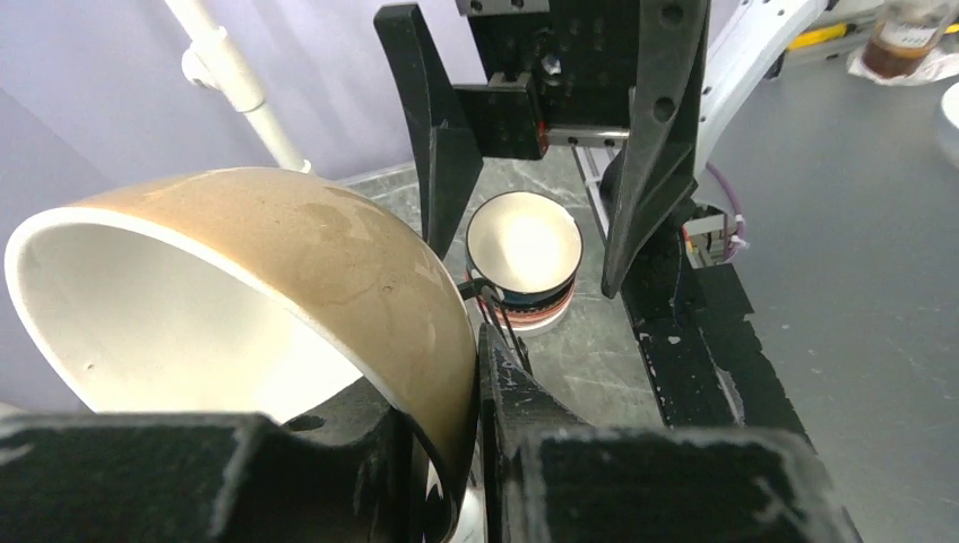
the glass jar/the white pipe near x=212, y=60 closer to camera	white pipe
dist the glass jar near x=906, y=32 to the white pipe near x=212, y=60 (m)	0.795
